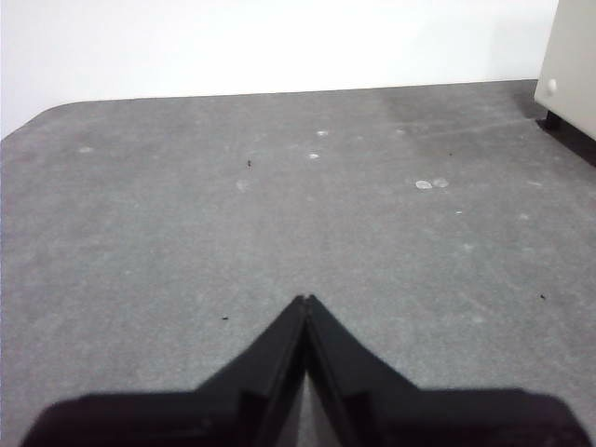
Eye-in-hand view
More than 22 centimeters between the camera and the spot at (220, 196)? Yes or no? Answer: Yes
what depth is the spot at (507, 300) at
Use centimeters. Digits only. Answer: 29.4
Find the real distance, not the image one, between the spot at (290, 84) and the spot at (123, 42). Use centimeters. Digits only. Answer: 26.8
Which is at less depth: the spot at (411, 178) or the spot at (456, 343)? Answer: spot at (456, 343)
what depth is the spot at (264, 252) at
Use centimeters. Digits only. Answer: 34.7
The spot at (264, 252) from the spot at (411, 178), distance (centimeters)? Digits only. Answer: 19.0
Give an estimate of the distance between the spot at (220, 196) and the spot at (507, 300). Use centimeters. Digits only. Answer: 27.5
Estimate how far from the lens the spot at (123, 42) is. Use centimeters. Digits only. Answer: 66.4
